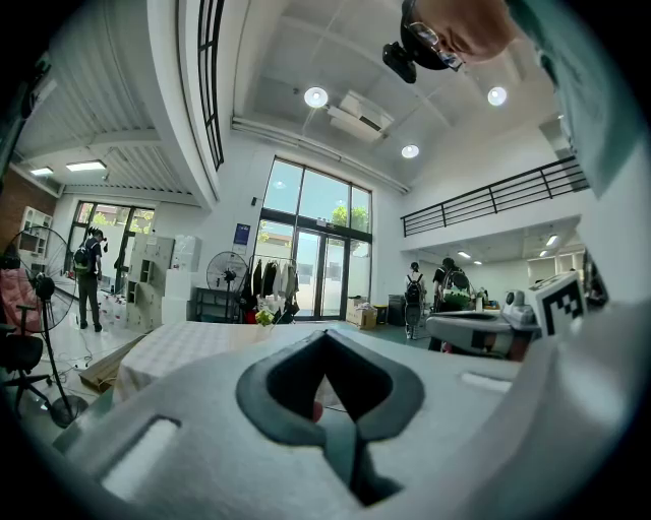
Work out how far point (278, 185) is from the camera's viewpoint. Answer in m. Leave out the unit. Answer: 3.73
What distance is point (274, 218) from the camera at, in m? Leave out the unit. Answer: 3.57
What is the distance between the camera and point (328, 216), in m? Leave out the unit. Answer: 4.31
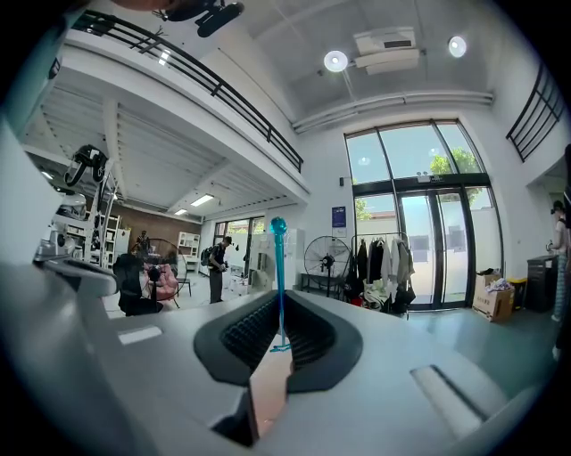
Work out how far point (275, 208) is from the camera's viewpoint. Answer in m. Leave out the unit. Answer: 3.72
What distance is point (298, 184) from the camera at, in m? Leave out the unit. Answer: 2.79
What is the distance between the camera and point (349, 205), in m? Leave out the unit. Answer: 2.61
